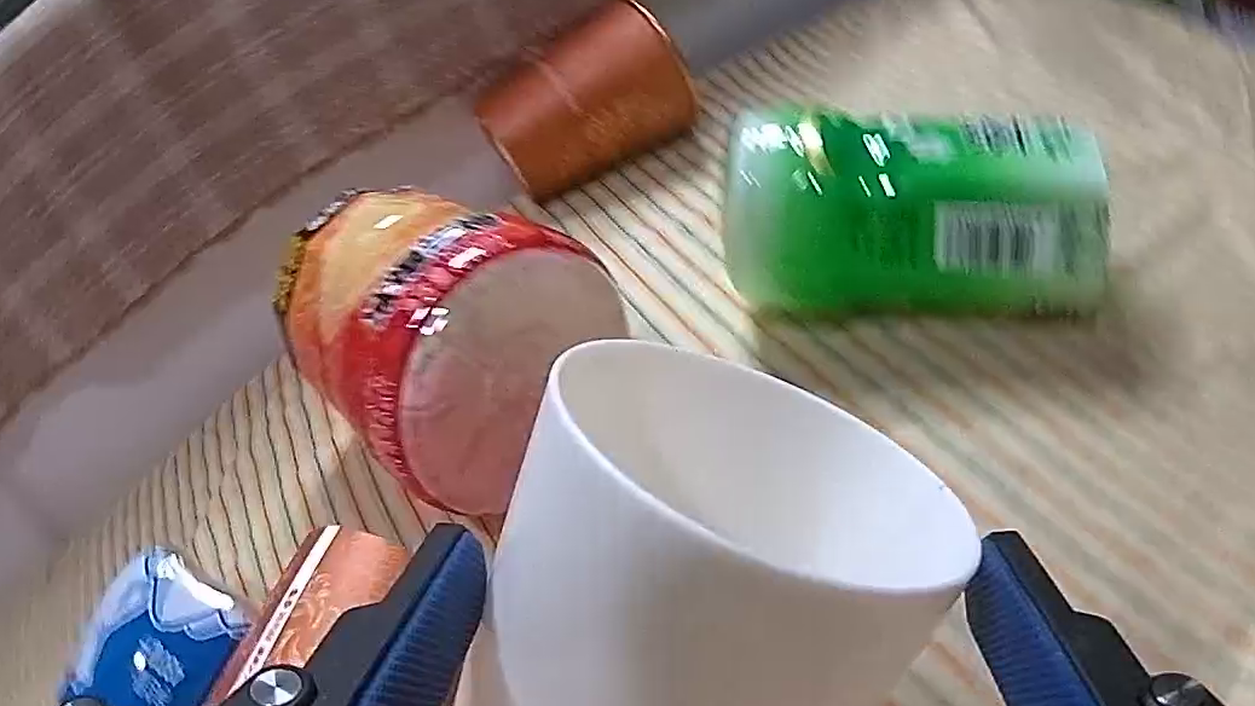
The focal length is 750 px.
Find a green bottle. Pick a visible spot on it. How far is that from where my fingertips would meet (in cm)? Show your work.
Where the fingertips would meet: pixel (717, 541), depth: about 13.1 cm
Green bottle: pixel (921, 214), depth: about 20.5 cm
Forward = object depth - fingertip depth = 20.5 - 13.1 = 7.4 cm
Right of the fingertips: about 5.8 cm
Down from the fingertips: about -7.2 cm
Distance = sqrt(forward^2 + right^2 + down^2) = sqrt(7.4^2 + 5.8^2 + (-7.2)^2) = 11.8 cm
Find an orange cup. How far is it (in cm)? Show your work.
Pixel: (589, 99)
Edges: (509, 162), (678, 47)
Apparent size = sqrt((678 - 509)^2 + (162 - 47)^2) = 204 px
Actual size: about 8.6 cm
Distance from the camera = focal length * actual size / apparent size = 750 * 8.6 / 204 = 31.6 cm
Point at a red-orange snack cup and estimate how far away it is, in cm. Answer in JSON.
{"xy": [426, 329], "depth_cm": 16.4}
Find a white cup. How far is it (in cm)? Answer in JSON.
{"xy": [692, 643], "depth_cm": 8.4}
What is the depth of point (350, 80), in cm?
26.2
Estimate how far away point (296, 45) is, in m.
0.240
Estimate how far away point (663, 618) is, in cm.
8.4
